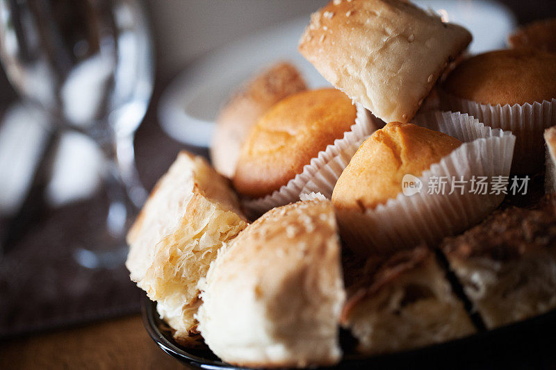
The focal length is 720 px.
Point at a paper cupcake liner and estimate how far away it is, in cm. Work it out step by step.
Location: (431, 205)
Edges: (362, 252), (511, 132)
Apparent size = √((511 - 362)² + (252 - 132)²) = 191 px
True size ≈ 7.1 cm
Depth = focal length · true size / apparent size = 720 · 7.1 / 191 = 26.8 cm
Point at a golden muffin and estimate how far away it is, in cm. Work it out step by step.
Location: (389, 164)
Edges: (332, 201), (439, 132)
Apparent size = √((439 - 332)² + (201 - 132)²) = 127 px
True size ≈ 4.9 cm
Depth = focal length · true size / apparent size = 720 · 4.9 / 127 = 27.8 cm
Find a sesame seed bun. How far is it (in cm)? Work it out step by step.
Location: (277, 291)
Edges: (244, 365), (317, 200)
Apparent size = √((317 - 244)² + (365 - 200)²) = 180 px
True size ≈ 6.2 cm
Depth = focal length · true size / apparent size = 720 · 6.2 / 180 = 24.8 cm
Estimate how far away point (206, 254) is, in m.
0.297
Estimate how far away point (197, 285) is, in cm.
29.4
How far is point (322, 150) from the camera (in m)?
0.319
